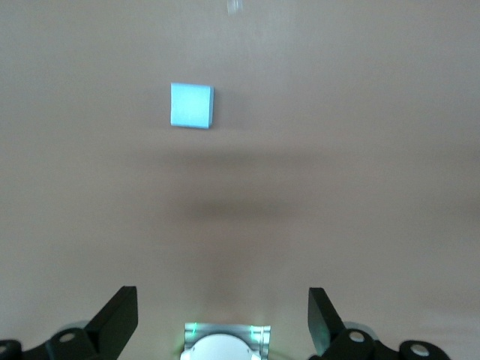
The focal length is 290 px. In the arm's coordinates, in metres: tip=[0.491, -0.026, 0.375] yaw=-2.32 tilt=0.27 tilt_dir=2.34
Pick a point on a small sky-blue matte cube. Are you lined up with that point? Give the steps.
Small sky-blue matte cube: at (192, 100)
Spot straight below the gripper: (239, 144)
Error right in the image ≈ -0.069 m
Error up in the image ≈ 0.081 m
Image right, in the arm's axes = (cos(yaw), sin(yaw)) = (cos(-2.32), sin(-2.32)) = (-0.681, -0.732)
Image up, in the arm's axes = (-sin(yaw), cos(yaw)) = (0.732, -0.681)
Move = error right * image right + error up * image up = -0.069 * (-0.681, -0.732) + 0.081 * (0.732, -0.681) = (0.106, -0.005) m
Target = tip + move = (0.491, -0.026) + (0.106, -0.005) = (0.597, -0.031) m
Length of the move = sqrt(0.106^2 + (-0.005)^2) = 0.106 m
Lined up (within 0.02 m)? 0.106 >= 0.02, so no
